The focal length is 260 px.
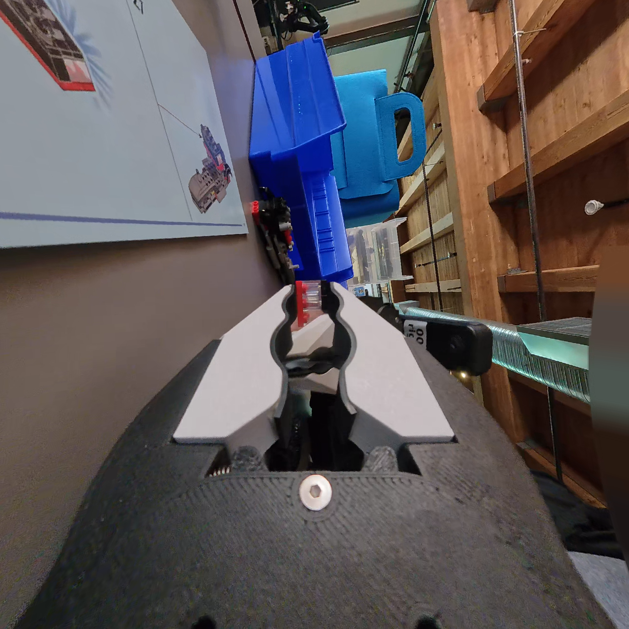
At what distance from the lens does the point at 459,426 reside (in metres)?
0.066

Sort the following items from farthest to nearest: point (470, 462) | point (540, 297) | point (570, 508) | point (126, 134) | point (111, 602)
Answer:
point (540, 297) → point (570, 508) → point (126, 134) → point (470, 462) → point (111, 602)

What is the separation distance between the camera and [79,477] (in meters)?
0.063

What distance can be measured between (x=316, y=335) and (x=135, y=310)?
0.124m

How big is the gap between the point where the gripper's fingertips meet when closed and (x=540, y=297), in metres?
3.278

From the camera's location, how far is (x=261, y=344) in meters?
0.092

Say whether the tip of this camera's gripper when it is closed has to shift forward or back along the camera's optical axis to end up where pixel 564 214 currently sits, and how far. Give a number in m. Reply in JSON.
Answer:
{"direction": "forward", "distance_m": 2.670}

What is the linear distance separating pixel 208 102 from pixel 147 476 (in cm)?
22.0

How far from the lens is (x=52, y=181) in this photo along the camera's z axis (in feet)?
0.214

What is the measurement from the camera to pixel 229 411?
0.070 m

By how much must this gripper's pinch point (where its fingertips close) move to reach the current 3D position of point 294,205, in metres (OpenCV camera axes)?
(-0.023, -0.109, 0.152)

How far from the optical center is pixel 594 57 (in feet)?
7.615

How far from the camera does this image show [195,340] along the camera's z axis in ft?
0.402

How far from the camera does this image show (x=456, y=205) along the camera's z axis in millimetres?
3778

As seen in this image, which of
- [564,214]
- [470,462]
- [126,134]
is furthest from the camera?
[564,214]

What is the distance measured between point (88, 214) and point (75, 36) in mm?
56

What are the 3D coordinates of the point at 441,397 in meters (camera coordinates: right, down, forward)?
(0.035, 0.023, 0.073)

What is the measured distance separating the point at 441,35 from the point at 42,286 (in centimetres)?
534.7

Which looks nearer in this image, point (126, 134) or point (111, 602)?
point (111, 602)

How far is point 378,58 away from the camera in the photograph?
178.82 inches

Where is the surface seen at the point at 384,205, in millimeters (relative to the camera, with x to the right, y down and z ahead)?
(172, -270, 653)

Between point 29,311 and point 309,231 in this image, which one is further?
point 309,231

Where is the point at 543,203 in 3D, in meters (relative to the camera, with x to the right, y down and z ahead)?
(2.662, -1.288, 3.074)

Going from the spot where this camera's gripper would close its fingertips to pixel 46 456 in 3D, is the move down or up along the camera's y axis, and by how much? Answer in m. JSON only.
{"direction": "down", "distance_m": 0.047}

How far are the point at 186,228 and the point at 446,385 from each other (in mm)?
127

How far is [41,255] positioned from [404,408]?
97mm
